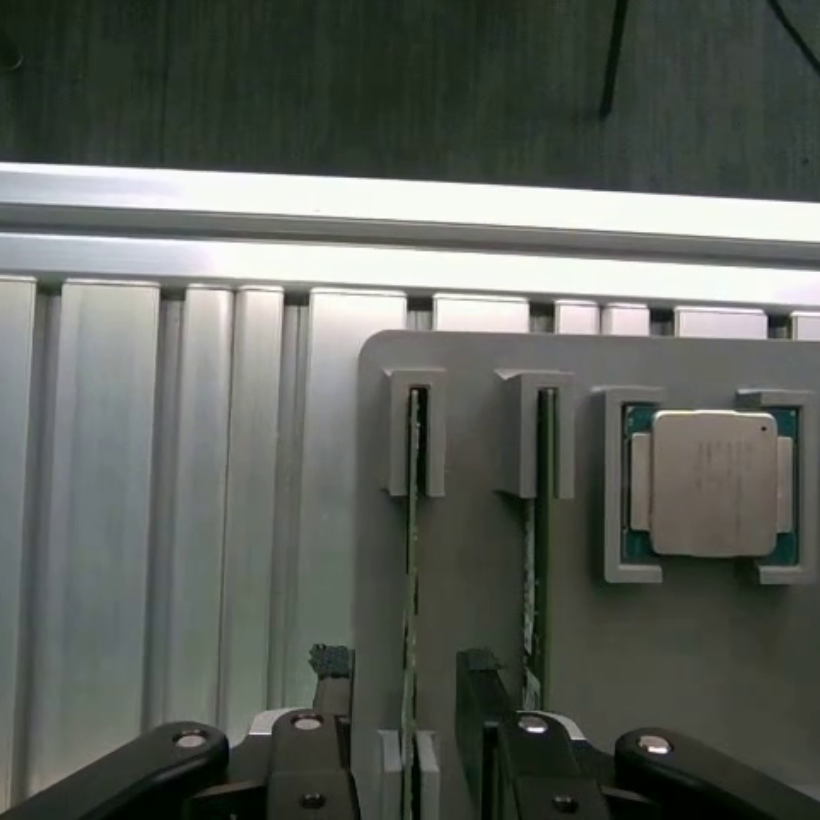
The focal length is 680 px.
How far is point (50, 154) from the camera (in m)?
1.040
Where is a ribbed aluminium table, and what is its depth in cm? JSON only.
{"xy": [82, 511], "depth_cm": 21.1}
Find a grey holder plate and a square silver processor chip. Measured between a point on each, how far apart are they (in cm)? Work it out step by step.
Grey holder plate: pixel (682, 684), depth ≈ 20.8 cm
Square silver processor chip: pixel (709, 484), depth ≈ 19.7 cm
Gap in the image plane ≈ 6.4 cm
Depth gap = 20.8 − 19.7 = 1.1 cm
Total distance = √(gap in the image plane² + depth gap²) = √(6.4² + 1.1²) = 6.5 cm
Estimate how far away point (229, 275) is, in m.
0.215
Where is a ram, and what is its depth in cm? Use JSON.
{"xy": [414, 511], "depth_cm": 18.5}
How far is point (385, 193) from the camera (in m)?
0.218
